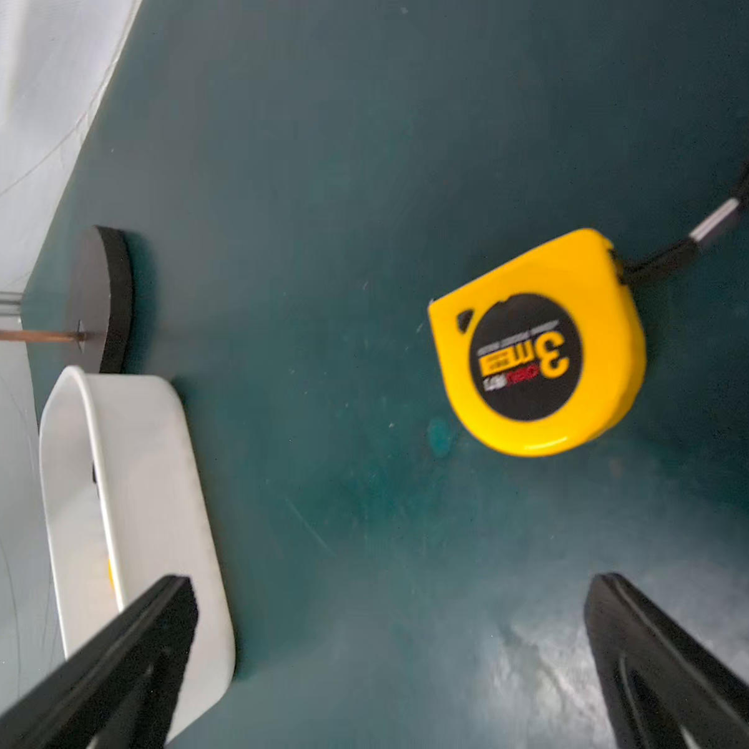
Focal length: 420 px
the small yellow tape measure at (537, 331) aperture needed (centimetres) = 5.6
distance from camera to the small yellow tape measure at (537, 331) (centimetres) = 12.0
